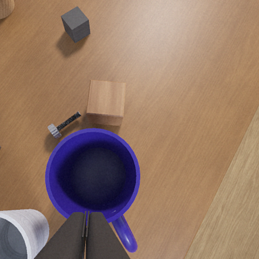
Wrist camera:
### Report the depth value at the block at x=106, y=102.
218 millimetres

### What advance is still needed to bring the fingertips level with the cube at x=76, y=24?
172 millimetres

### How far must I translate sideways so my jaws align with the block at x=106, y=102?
Right 15 millimetres

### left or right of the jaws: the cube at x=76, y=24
Left

